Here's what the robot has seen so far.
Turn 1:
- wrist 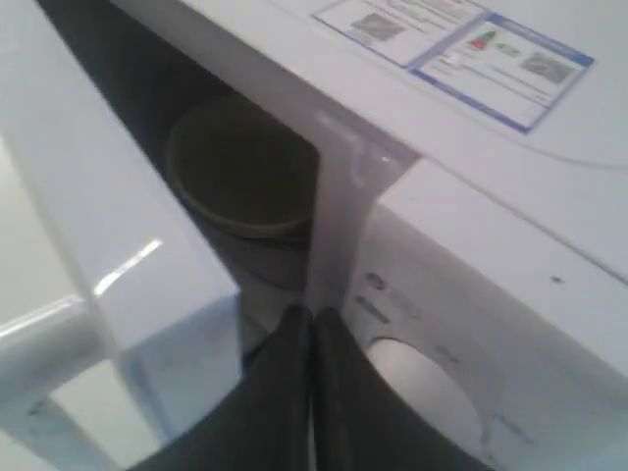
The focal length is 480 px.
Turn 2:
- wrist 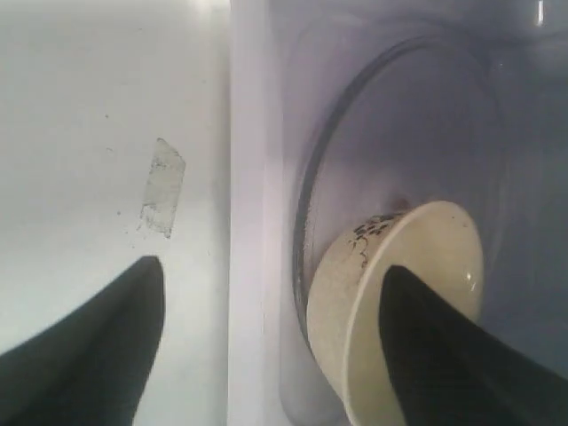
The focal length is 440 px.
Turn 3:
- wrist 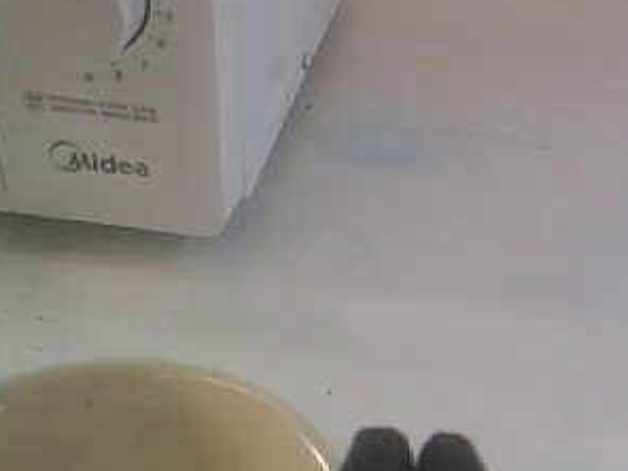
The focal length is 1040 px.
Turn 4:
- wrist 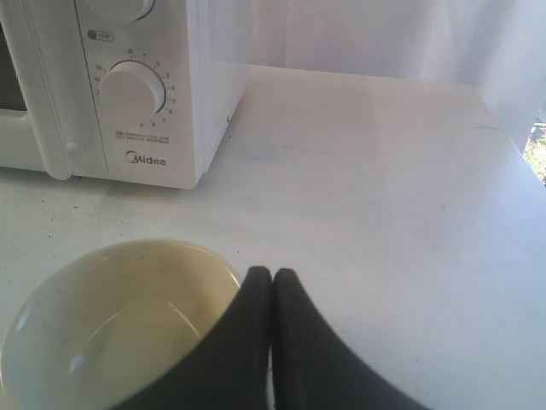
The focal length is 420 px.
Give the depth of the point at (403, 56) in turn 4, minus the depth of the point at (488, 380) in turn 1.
613 mm
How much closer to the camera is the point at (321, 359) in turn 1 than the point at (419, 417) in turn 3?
257 mm
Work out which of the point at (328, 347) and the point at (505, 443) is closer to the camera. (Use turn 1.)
the point at (328, 347)
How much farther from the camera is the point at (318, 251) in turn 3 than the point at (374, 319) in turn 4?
114 mm
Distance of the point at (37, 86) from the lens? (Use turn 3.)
370 mm
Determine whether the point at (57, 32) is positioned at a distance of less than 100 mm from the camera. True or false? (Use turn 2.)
false
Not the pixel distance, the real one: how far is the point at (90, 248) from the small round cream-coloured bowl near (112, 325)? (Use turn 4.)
96 mm
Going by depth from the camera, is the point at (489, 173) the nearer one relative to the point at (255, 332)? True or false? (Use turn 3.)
false
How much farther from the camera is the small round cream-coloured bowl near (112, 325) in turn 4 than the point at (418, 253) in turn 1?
147 mm
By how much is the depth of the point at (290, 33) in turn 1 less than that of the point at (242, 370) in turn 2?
82 mm
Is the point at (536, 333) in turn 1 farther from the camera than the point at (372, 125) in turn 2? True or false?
false
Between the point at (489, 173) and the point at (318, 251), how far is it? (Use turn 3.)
97 mm
